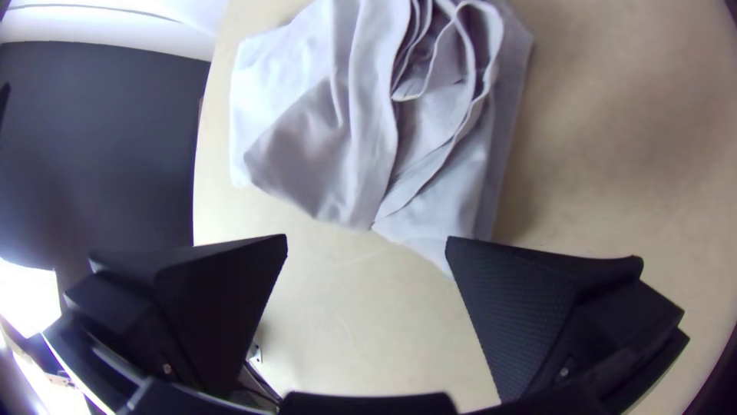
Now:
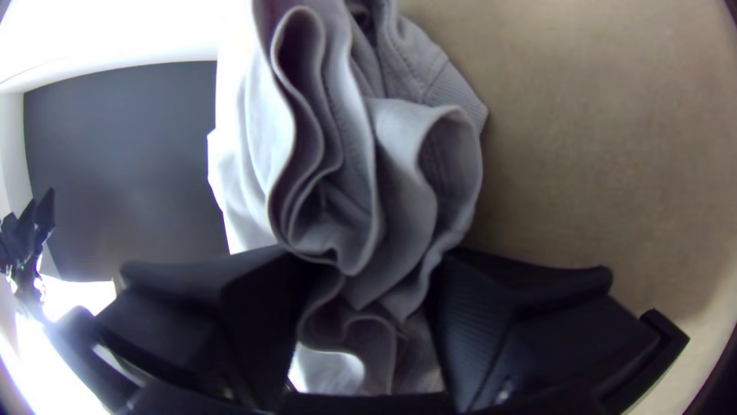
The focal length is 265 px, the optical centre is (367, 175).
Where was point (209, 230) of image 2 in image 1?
[155, 237]
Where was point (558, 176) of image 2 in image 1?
[575, 43]
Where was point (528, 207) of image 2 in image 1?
[566, 57]
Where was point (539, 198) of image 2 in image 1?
[570, 53]
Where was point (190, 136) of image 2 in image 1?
[148, 132]
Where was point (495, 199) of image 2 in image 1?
[551, 54]
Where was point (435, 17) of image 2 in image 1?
out of view
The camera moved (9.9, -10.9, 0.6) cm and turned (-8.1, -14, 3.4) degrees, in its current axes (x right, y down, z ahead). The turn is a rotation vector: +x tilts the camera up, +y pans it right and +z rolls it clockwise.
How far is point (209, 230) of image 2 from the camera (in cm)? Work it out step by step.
Same point in image 1: (155, 237)
Lens distortion: too large to triangulate
Depth ≈ 141.3 cm
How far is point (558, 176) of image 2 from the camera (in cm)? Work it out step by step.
Same point in image 1: (575, 43)
Lens distortion: too large to triangulate
Depth ≈ 6.1 cm
